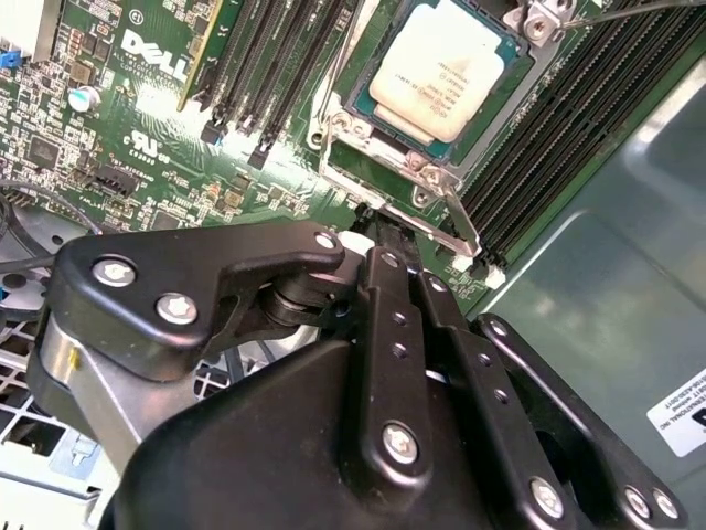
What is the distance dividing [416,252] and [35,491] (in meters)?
0.194

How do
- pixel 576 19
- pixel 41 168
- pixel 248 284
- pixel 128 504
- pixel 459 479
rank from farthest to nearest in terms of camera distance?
1. pixel 41 168
2. pixel 576 19
3. pixel 248 284
4. pixel 459 479
5. pixel 128 504

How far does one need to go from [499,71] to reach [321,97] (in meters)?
0.072

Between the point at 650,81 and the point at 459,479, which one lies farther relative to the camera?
the point at 650,81

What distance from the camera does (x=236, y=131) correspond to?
18.0 cm

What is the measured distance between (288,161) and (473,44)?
90 mm

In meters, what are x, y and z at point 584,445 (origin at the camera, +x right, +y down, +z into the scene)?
(0.051, 0.041, 0.096)

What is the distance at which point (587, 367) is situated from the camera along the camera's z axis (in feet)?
0.543

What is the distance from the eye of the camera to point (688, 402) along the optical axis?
5.10 inches

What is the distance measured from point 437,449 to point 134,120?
0.181m

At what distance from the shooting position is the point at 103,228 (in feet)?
0.698

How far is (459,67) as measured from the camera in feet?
0.560

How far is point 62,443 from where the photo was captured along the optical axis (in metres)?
0.194

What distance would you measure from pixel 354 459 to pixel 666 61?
204 millimetres

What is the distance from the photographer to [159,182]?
20.2 cm

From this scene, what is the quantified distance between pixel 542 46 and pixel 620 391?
0.134 metres

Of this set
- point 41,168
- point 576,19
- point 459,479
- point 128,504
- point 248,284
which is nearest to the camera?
point 128,504

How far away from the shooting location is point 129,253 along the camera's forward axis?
0.078m

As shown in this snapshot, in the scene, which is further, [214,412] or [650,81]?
[650,81]

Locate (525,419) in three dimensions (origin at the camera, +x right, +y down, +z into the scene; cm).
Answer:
(3.4, 3.1, 8.5)

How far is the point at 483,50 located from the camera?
0.168 meters

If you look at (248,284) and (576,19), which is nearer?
(248,284)

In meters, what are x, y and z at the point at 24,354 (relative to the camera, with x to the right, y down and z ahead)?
(-0.163, 0.047, 0.215)
